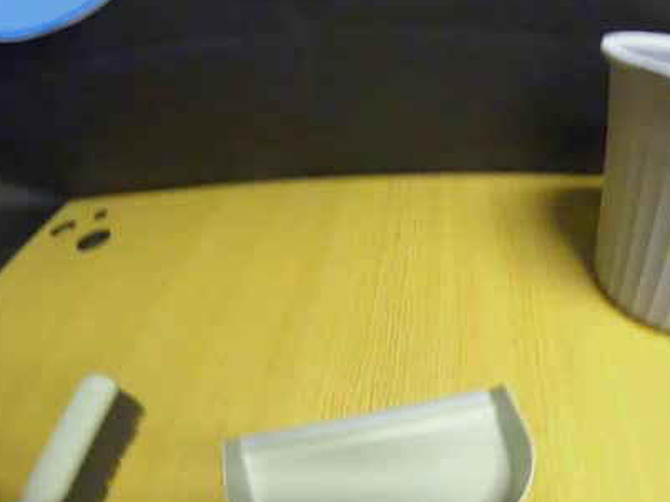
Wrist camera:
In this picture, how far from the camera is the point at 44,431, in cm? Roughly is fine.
37 centimeters
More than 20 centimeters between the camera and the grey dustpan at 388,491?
yes
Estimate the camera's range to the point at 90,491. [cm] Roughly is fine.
32 centimeters
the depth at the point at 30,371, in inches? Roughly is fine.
17 inches
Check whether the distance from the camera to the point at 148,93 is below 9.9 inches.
no
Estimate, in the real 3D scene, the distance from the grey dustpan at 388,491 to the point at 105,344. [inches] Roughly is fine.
12 inches
